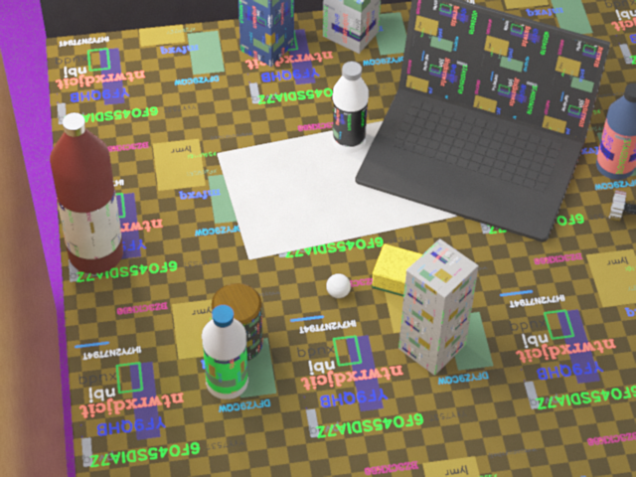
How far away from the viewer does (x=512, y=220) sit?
8.220 feet

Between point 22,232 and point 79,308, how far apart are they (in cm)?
42.4

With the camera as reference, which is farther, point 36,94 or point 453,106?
point 36,94

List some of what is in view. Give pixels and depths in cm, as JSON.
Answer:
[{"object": "bottle", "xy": [86, 198], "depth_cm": 229.7}]

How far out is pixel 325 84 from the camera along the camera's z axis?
106.12 inches

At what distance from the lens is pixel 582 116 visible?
257.3 centimetres

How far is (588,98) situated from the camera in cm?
254.7

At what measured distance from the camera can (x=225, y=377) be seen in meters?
2.262

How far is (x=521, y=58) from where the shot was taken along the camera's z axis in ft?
8.356

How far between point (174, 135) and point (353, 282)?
1.386 ft

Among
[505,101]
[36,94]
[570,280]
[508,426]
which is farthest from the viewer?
[36,94]

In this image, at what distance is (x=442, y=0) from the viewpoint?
2535 millimetres

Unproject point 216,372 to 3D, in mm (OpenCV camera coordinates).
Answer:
(-147, 193, 2256)

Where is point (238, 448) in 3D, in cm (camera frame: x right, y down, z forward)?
(-11.6, 30.5, 226.1)

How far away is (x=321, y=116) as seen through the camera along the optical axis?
265.1 cm

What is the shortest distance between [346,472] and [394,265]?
34.9cm

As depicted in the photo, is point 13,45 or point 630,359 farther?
point 13,45

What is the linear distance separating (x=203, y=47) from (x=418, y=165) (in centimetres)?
46.1
